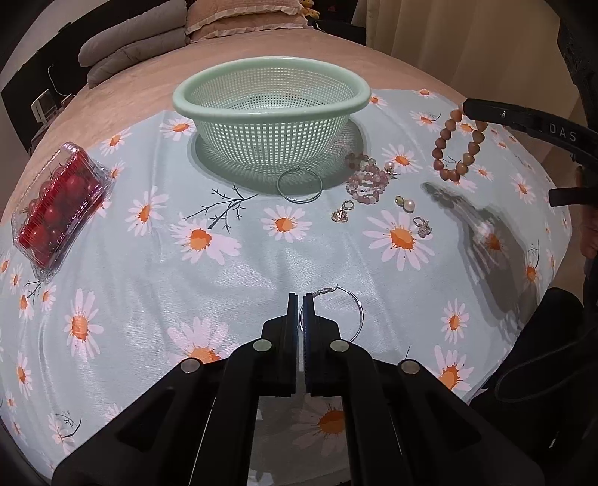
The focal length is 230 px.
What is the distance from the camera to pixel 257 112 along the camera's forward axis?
0.468ft

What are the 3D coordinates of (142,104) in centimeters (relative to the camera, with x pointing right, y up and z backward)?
(-32.1, 28.6, -32.6)

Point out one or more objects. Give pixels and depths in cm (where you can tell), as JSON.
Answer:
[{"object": "daisy-print cloth", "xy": [149, 261], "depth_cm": 16.3}, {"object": "thin silver hoop earring", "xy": [345, 314]}]

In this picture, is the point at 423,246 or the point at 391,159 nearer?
the point at 423,246

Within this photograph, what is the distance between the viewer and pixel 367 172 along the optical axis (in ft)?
0.77

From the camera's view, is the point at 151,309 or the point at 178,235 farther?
the point at 178,235

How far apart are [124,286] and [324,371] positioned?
0.17 m

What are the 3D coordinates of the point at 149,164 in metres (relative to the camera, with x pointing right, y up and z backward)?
(-0.177, 0.094, -0.221)

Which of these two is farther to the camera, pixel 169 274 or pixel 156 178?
pixel 156 178

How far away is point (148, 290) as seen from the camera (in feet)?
0.49

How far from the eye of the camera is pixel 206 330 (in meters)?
0.14

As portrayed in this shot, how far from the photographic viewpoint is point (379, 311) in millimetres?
157

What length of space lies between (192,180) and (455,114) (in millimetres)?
259

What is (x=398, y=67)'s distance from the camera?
0.52 meters

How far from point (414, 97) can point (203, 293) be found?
0.49 meters

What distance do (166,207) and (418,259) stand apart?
234 millimetres

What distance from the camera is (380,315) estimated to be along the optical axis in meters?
0.16

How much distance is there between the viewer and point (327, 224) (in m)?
0.20
